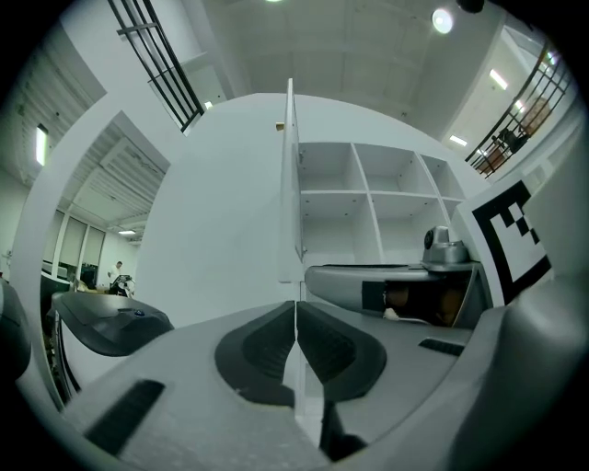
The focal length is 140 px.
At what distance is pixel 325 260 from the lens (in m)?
0.661

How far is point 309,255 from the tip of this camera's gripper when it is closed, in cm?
56.9

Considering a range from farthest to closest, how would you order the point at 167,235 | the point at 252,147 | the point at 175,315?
the point at 252,147, the point at 167,235, the point at 175,315

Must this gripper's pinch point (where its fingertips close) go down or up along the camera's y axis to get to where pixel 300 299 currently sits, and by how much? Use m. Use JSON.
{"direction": "down", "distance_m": 0.147}

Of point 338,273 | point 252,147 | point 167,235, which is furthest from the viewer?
point 252,147

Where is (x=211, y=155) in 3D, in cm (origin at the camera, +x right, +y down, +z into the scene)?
(-75.2, -69.5, 103.2)

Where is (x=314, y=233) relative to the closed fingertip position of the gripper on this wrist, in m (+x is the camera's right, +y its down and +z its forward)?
(0.087, -0.056, 0.599)

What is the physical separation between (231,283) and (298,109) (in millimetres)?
1721

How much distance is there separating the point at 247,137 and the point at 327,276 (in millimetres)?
1402

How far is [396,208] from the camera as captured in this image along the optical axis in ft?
1.984

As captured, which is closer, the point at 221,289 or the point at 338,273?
the point at 338,273

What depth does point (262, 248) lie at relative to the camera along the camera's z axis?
2.348 ft

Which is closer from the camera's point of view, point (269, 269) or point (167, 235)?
point (269, 269)

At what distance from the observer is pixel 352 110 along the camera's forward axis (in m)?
1.173

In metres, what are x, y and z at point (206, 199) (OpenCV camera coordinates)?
(-0.625, -0.244, 0.864)

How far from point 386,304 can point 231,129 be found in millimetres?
1729

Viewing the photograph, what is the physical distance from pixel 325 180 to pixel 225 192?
0.665m

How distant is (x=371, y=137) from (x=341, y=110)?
0.544 meters

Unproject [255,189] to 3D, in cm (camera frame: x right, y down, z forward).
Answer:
(-25.9, -28.9, 85.2)

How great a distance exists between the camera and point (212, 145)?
3.579 ft

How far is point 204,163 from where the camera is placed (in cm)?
100.6

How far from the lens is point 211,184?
906mm

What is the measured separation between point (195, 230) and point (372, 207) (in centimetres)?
99.1

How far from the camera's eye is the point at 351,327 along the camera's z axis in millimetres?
62

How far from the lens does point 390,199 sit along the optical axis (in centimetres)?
53.0

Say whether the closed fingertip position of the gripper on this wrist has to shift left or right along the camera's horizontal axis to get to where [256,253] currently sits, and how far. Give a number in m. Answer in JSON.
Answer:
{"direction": "left", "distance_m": 0.215}
